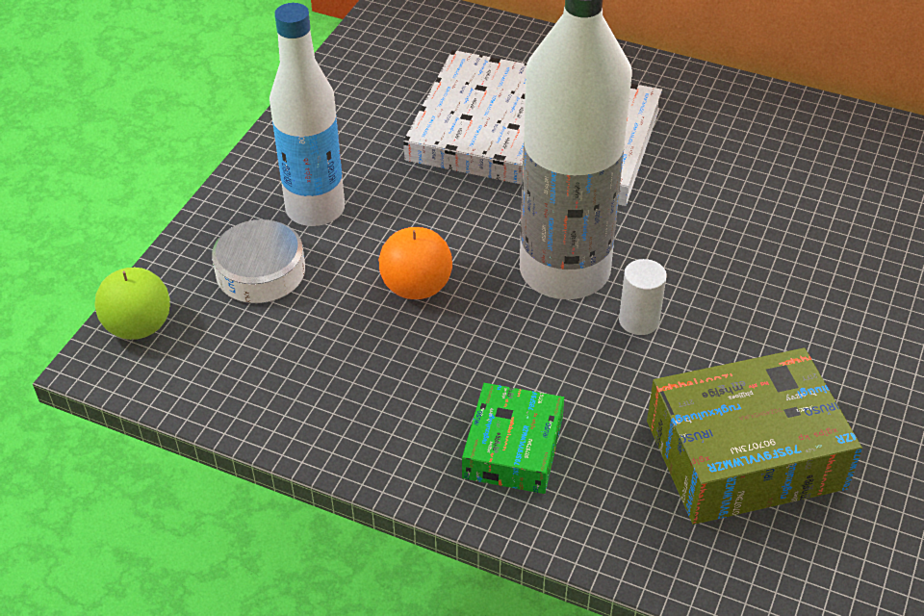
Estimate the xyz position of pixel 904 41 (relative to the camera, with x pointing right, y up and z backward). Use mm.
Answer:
(466, 280, -1398)

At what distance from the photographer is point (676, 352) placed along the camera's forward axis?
3.937 ft

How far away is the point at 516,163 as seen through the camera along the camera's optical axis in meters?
1.34

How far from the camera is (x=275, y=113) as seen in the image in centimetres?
122.4

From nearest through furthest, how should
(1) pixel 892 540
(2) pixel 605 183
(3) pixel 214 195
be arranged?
1. (1) pixel 892 540
2. (2) pixel 605 183
3. (3) pixel 214 195

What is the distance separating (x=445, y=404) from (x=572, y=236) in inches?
7.42

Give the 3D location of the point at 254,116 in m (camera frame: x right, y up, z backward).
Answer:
(-0.374, 0.344, -2.389)

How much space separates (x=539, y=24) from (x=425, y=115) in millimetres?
237

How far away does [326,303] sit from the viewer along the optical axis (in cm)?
124.4

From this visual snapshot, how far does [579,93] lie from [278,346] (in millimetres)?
362

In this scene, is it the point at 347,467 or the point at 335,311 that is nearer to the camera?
the point at 347,467

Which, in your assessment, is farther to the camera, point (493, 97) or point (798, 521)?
point (493, 97)

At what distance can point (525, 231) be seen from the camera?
1.22 metres

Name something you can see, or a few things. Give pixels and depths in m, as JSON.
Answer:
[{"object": "bottle", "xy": [305, 125], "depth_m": 1.222}]

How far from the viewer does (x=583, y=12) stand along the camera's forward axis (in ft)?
3.43

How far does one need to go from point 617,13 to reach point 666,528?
68.6cm

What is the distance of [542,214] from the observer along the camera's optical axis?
46.37 inches

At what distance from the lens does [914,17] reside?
1374 mm
